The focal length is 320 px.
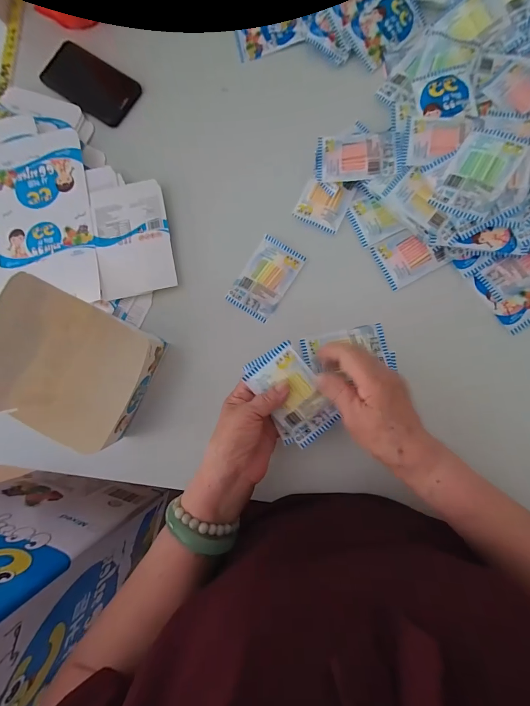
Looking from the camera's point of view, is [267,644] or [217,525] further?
[217,525]

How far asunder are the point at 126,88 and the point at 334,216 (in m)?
0.366

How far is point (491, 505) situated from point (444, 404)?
166 millimetres

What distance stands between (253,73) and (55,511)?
69.6 cm

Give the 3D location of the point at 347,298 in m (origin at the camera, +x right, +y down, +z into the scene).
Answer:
(0.117, -0.077, 0.448)

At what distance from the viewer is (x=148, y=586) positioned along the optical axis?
28.5 centimetres

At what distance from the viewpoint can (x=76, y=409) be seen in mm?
449

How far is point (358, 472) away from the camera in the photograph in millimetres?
378

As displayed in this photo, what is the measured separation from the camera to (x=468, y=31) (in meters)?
0.405

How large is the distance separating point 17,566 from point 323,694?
355mm

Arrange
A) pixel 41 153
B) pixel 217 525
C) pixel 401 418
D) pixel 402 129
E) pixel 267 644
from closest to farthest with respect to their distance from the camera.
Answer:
pixel 267 644, pixel 401 418, pixel 217 525, pixel 402 129, pixel 41 153

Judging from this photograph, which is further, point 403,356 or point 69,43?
point 69,43

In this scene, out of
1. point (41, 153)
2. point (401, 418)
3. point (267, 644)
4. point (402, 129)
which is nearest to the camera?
point (267, 644)

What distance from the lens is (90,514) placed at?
479mm

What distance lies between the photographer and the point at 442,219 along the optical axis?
0.372 meters

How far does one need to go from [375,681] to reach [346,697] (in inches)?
0.70

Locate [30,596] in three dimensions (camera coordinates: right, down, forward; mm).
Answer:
(-240, 249, 323)

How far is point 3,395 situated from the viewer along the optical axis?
313 millimetres

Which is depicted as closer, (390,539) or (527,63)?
(390,539)

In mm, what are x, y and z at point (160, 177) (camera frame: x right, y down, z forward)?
(-146, -244, 440)

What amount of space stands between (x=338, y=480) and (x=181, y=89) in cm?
57.2

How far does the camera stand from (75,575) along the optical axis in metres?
0.393

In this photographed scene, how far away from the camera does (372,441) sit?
278 millimetres
